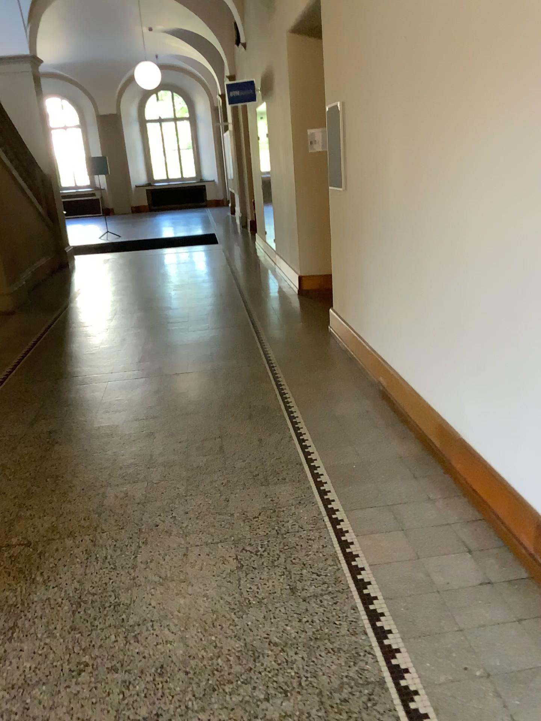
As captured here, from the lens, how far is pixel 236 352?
4.97 meters

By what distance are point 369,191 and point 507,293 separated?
5.98 ft

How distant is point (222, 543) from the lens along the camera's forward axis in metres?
2.51

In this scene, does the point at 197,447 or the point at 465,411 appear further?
the point at 197,447

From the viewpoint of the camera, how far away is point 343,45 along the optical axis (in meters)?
3.98

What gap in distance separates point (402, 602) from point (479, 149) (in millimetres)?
1710

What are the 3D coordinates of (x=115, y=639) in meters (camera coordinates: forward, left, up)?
(2.04, 0.52, -0.98)

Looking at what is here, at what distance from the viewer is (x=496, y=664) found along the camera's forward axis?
1.82 metres

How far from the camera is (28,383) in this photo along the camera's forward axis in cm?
457

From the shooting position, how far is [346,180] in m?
4.38

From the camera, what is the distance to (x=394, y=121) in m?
3.19

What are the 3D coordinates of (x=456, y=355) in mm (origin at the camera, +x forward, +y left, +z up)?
(2754, -859, -11)

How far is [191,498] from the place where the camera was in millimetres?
2865

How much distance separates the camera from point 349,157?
420 cm

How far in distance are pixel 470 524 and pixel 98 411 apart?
2.47 meters

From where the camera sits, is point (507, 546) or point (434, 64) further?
point (434, 64)

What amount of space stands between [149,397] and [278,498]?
64.5 inches

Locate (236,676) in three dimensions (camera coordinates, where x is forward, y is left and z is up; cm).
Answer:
(185, 10, -100)

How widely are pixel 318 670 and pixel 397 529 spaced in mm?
800

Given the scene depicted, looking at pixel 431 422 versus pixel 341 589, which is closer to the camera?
pixel 341 589

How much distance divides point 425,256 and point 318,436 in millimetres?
1152

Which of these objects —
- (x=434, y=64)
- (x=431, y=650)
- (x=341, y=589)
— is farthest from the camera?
(x=434, y=64)

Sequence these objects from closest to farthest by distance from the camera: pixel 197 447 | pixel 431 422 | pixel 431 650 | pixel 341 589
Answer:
1. pixel 431 650
2. pixel 341 589
3. pixel 431 422
4. pixel 197 447
